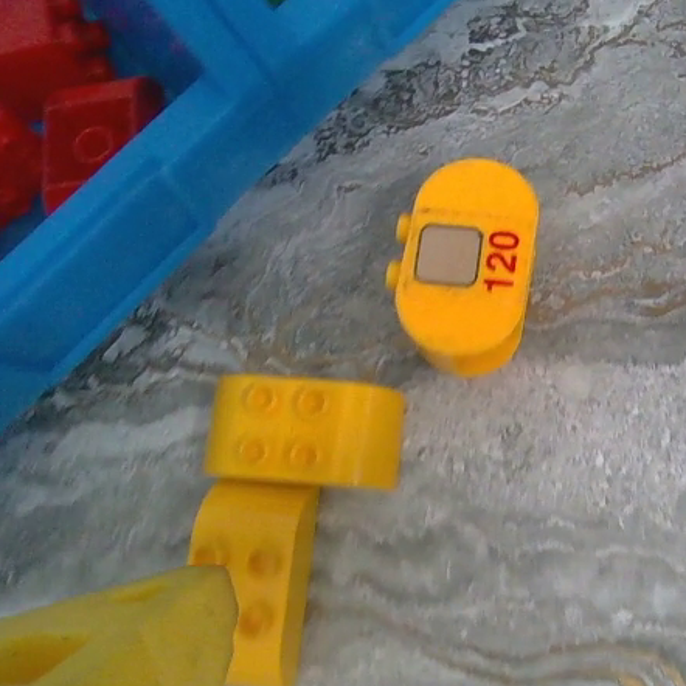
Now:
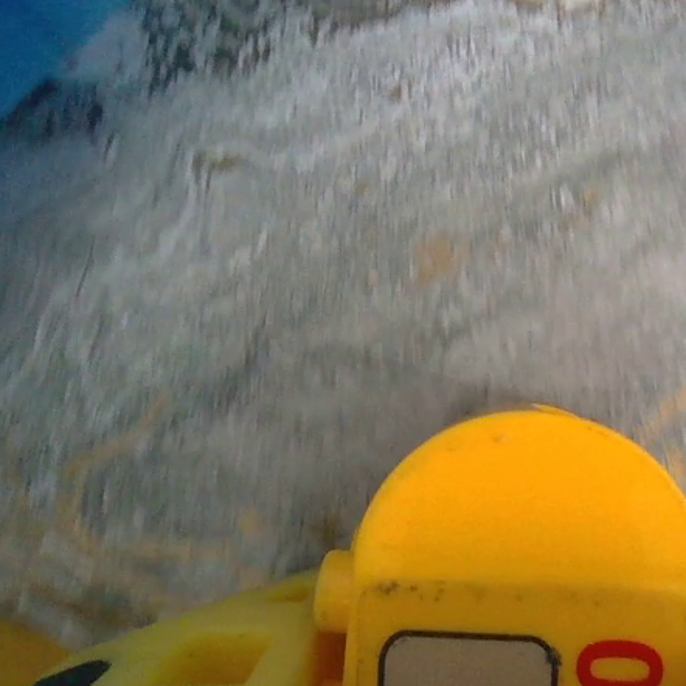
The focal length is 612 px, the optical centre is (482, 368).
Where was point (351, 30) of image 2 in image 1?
[405, 129]
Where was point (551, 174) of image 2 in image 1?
hidden
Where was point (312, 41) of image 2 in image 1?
[388, 135]
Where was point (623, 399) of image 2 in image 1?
[540, 273]
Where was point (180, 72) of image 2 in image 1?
[330, 154]
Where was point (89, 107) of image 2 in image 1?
[291, 171]
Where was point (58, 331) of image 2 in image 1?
[276, 265]
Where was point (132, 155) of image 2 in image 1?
[310, 189]
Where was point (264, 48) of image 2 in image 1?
[367, 141]
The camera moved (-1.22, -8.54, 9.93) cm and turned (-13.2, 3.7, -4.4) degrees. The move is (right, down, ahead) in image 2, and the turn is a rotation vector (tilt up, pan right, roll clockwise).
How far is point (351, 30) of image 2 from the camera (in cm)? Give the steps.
Same point in image 1: (405, 129)
Lens distortion: small
Without the rotation = (405, 129) rotated by (13.2, -3.7, 4.4) degrees = (379, -65)
Parallax in y = -65 - 30 = -95 px
Pixels from centre = -65 - 368 = -433 px
Depth = (focal length * move down - pixels from centre * move ahead) / parallax = (612 * (-8.54) - (-433) * 9.93) / (-95) = (-5226.48 - (-4299.69)) / (-95) = -926.79 / (-95) = 9.8 cm
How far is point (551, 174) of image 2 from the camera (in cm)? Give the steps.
Same point in image 1: hidden, so can't triangulate
Depth ~ 10.1 cm
